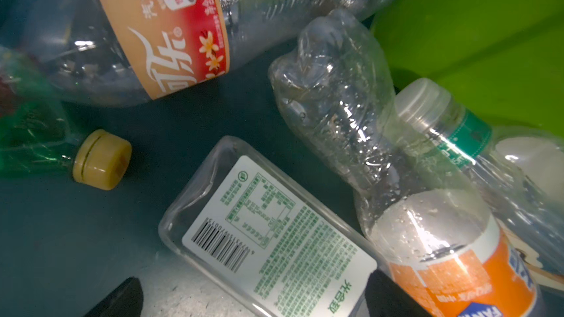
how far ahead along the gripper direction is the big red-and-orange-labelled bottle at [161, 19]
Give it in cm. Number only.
4
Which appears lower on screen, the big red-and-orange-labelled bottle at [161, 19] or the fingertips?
the fingertips
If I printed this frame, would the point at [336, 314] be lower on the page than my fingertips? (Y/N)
Y
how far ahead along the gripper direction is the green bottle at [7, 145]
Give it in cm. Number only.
4
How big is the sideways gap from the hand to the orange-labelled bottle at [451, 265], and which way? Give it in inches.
right: 4
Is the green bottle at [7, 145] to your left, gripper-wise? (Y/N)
Y
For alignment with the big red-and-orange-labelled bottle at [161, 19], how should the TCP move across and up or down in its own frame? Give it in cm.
left: 4, up: 9
